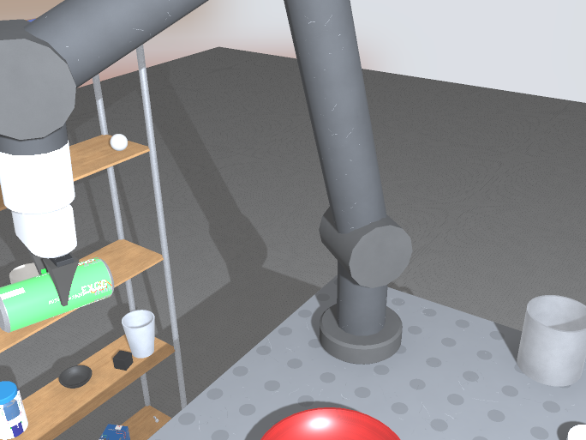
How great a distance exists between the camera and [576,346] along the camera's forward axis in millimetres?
882

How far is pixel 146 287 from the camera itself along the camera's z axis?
266.4 centimetres

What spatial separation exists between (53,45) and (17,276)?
38.37 inches

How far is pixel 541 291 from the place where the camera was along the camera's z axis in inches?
102.14

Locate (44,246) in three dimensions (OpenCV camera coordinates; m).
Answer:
(-0.271, 0.029, 0.719)

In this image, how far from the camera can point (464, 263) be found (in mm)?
2793

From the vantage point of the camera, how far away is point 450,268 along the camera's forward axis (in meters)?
2.763

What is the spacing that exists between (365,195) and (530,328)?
306mm

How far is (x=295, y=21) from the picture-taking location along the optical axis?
75.2cm

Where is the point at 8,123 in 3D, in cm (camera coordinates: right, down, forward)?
(-27.3, -9.3, 63.7)

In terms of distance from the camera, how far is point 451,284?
2650 millimetres

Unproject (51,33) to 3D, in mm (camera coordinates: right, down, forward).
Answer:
(-233, -181, 642)

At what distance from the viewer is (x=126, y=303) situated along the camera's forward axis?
2.567 meters

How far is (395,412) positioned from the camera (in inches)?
34.41
